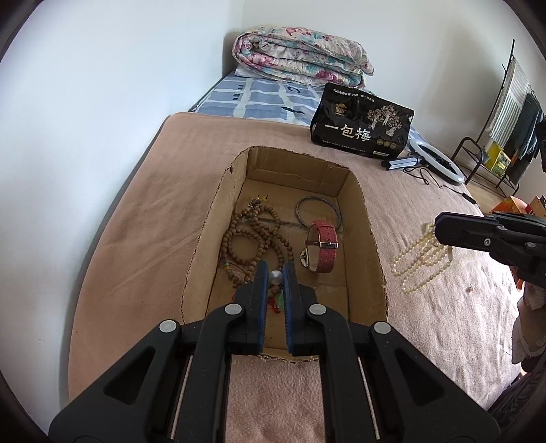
In camera coordinates, point column 385, row 96 has a depth of 53.7 inches.
By my estimate, point column 376, row 251 is 8.0 inches from the camera.
For point column 429, row 346 versus point column 173, row 65, closer to the camera is point column 429, row 346.
Point column 259, row 60 appears at a camera distance of 32.1 inches.
Going straight from point column 376, row 251 to point column 259, row 60 covers 39.8 inches.
The distance between the lens and point column 214, row 186 is 12.4 inches.
The depth of point column 273, row 163 is 12.4 inches.
A straight line from point column 273, row 163 to point column 385, row 96 would be 65.5 inches long.
